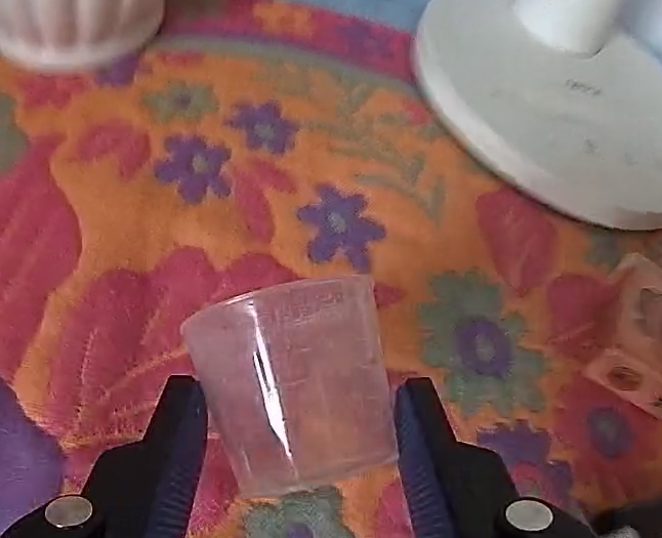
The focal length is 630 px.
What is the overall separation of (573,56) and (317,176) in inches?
6.16

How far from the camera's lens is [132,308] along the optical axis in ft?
0.534

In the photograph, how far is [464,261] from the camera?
20.3 cm

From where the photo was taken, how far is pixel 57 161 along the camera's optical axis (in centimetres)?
18.5

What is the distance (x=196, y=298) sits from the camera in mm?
170

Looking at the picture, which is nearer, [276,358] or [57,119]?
[276,358]

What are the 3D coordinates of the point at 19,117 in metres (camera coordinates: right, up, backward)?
(-0.106, 0.051, -0.192)

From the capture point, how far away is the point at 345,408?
0.395 feet

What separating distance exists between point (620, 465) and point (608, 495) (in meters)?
0.012

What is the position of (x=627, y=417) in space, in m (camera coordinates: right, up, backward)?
(0.096, -0.048, -0.183)

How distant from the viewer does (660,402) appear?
179 millimetres

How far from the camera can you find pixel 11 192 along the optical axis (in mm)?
174

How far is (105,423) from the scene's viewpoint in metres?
0.143

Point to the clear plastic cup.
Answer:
(291,379)

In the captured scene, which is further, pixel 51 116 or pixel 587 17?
pixel 587 17

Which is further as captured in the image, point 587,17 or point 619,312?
point 587,17

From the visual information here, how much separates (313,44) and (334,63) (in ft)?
0.047

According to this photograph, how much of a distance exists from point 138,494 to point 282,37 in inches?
8.30
